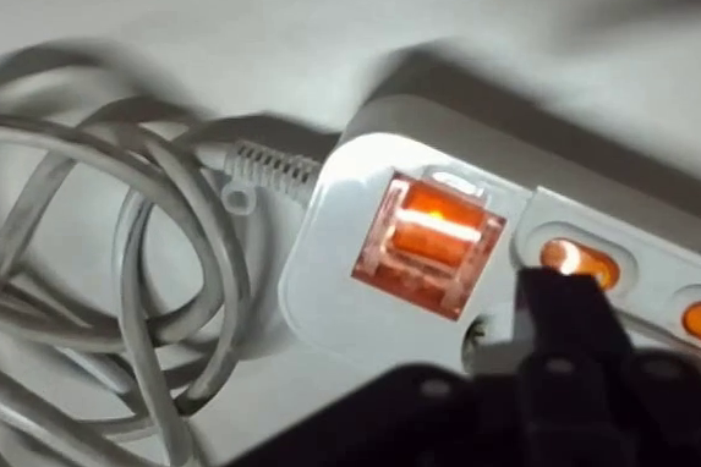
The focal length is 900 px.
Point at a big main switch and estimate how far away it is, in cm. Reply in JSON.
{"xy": [428, 246], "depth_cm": 24.1}
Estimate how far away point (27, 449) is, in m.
0.344
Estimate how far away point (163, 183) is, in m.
0.264
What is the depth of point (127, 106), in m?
0.282
